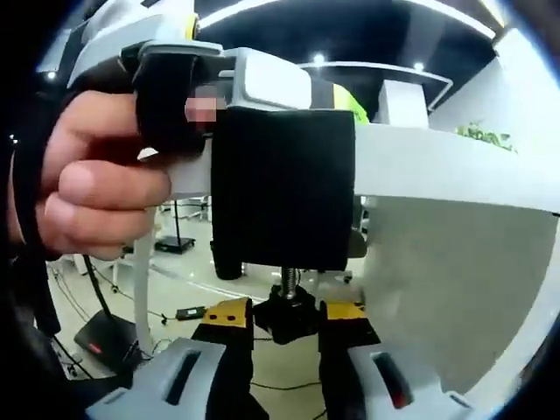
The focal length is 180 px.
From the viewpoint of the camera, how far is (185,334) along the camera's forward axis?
0.682m

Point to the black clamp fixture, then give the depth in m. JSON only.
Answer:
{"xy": [284, 188], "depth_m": 0.060}

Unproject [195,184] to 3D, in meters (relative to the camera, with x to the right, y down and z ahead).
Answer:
(-0.043, -0.012, 0.077)

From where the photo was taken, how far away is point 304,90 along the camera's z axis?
0.210 feet

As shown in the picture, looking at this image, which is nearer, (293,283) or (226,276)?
(293,283)

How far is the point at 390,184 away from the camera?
52 millimetres

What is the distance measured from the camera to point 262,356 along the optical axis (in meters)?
0.631

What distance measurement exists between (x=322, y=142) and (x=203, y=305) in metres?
1.229

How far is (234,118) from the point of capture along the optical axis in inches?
2.26

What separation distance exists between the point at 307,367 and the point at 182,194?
2.761 feet

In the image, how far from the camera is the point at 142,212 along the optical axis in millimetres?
68

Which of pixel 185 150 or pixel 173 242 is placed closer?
pixel 185 150

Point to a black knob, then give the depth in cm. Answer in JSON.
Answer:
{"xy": [285, 306], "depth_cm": 9.4}

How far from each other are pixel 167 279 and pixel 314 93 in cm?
163.3

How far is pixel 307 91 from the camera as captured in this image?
2.56 inches

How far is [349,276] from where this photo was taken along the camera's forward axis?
51.84 inches

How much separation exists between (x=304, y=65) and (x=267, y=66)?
128.63 inches

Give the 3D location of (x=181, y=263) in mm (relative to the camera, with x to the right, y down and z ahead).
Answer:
(-1038, 514, 1532)

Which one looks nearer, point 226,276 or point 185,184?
point 185,184

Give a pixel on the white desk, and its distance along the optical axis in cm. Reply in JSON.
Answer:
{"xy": [437, 166], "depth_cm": 4.7}
